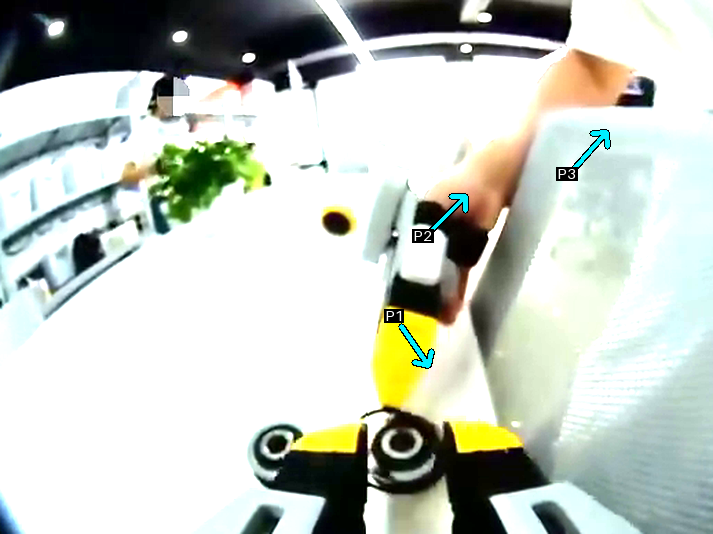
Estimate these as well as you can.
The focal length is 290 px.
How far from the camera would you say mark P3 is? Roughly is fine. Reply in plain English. Maybe 126 mm.
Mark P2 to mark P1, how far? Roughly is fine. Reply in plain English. Best guess: 138 mm.
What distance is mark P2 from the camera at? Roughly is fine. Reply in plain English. The camera is 224 mm from mark P2.
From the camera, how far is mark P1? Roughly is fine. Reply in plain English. That's 195 mm.
